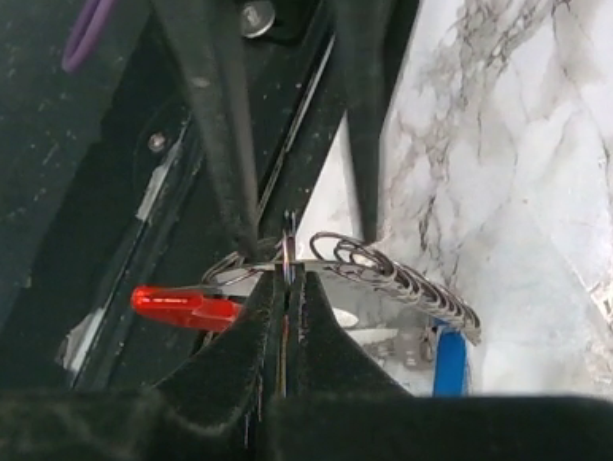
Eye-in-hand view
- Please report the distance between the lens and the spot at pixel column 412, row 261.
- The depth is 33.3cm.
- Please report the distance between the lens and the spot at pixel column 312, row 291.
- The depth is 13.2cm.
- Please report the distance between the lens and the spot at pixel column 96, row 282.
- The depth is 37.8cm.
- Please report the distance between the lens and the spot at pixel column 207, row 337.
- The depth is 36.8cm.
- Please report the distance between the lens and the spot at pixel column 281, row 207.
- The depth is 36.4cm.
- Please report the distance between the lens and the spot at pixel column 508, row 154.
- The depth is 33.4cm.
